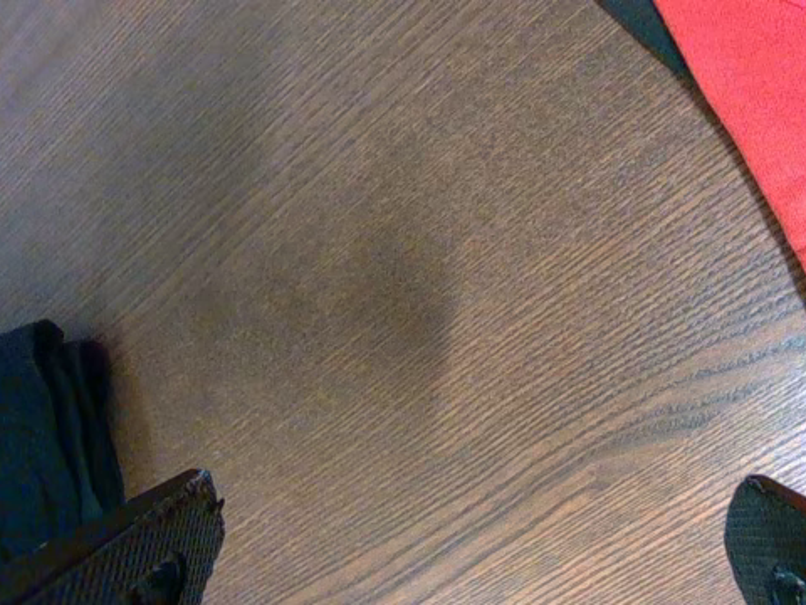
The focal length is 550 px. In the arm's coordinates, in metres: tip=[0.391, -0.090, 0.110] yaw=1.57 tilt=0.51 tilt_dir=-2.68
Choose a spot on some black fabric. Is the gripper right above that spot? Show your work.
Black fabric: pixel (29, 459)
Spot straight below the gripper: (550, 396)
Gap right in the picture ≈ -0.249 m
Gap up in the picture ≈ -0.039 m
Picture right, in the arm's axes = (cos(yaw), sin(yaw)) = (cos(1.57), sin(1.57)) = (0.001, 1.000)
Picture up, in the arm's axes = (-sin(yaw), cos(yaw)) = (-1.000, 0.001)
Move = gap right · picture right + gap up · picture up = -0.249 · (0.001, 1.000) + (-0.039) · (-1.000, 0.001) = (0.039, -0.249) m
Target = tip + move = (0.391, -0.090) + (0.039, -0.249) = (0.430, -0.339) m
Distance to move = √(0.039² + (-0.249)²) = 0.252 m
Lined up (within 0.02 m)? 0.252 ≥ 0.02, so no
